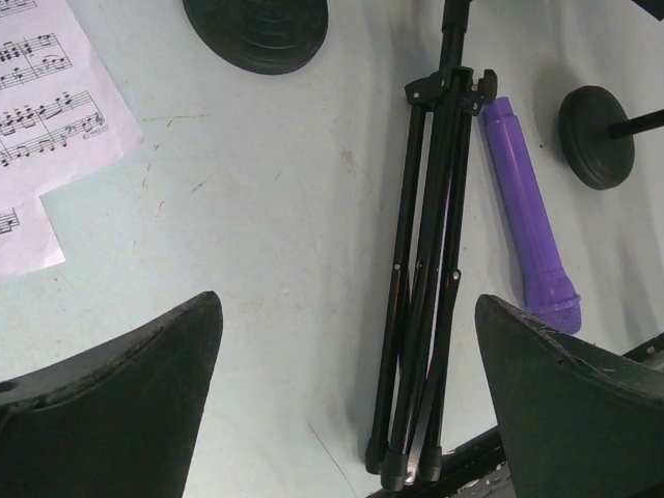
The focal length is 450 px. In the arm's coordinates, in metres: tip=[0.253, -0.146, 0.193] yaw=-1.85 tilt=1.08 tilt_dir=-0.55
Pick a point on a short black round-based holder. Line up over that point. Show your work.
Short black round-based holder: at (264, 33)
Spot straight below the gripper: (231, 308)
Error right in the picture ≈ 0.013 m
Error up in the picture ≈ 0.200 m
Picture right, in the arm's axes = (cos(yaw), sin(yaw)) = (cos(-1.85), sin(-1.85)) = (-0.276, -0.961)
Picture up, in the arm's axes = (-sin(yaw), cos(yaw)) = (0.961, -0.276)
Move = error right × picture right + error up × picture up = 0.013 × (-0.276, -0.961) + 0.200 × (0.961, -0.276) = (0.189, -0.068) m
Goal = tip + move = (0.253, -0.146) + (0.189, -0.068) = (0.442, -0.214) m
Distance to move = √(0.189² + (-0.068)²) = 0.201 m
Lined up already (within 0.02 m)? 0.201 ≥ 0.02, so no
